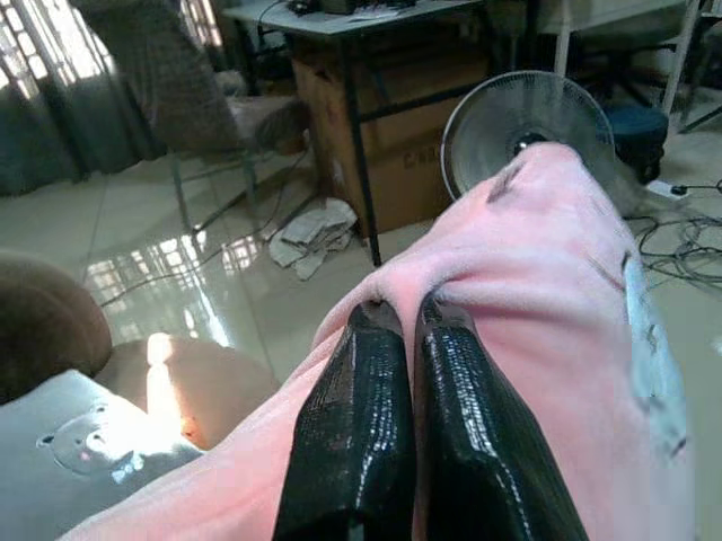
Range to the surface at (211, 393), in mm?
about 646 millimetres
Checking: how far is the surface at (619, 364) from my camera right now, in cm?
about 13 centimetres
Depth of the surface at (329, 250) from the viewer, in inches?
about 59 inches
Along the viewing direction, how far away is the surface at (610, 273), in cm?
about 15 centimetres
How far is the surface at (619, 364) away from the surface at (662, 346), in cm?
about 4 centimetres
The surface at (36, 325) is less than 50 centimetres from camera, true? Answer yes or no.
no
